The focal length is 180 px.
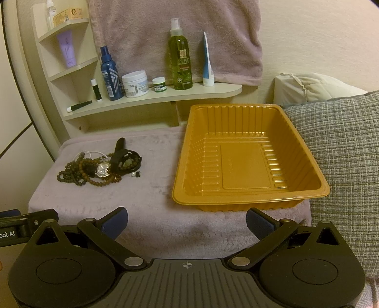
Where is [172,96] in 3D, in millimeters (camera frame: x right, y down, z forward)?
(-38, -133, 397)

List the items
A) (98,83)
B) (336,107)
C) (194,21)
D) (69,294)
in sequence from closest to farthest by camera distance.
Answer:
(69,294)
(336,107)
(194,21)
(98,83)

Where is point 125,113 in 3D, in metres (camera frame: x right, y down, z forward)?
(-0.197, -0.124, 0.523)

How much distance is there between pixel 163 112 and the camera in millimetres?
515

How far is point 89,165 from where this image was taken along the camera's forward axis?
33.6 cm

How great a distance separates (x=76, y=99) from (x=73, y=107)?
0.203 ft

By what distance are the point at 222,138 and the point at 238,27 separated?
0.278 meters

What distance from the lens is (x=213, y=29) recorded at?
13.89 inches

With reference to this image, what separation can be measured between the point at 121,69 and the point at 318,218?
1.793 ft

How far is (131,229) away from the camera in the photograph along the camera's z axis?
254mm

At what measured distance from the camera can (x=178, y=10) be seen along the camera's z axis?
0.325 m

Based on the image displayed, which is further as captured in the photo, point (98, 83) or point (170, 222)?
point (98, 83)

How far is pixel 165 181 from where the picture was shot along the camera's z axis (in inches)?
12.47

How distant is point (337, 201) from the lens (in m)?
0.214

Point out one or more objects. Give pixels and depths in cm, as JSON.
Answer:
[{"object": "orange tray", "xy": [307, 194], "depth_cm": 18.8}]

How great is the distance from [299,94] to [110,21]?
51.0cm

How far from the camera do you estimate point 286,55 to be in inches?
16.06

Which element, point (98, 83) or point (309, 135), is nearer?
point (309, 135)
